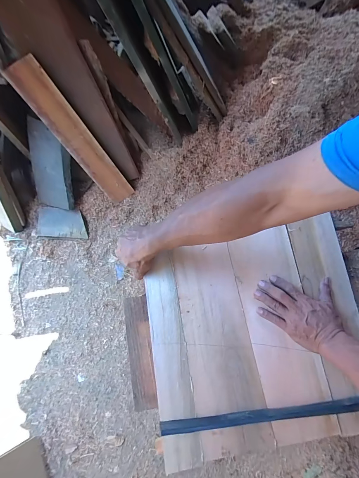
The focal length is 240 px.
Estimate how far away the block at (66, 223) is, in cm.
107.1
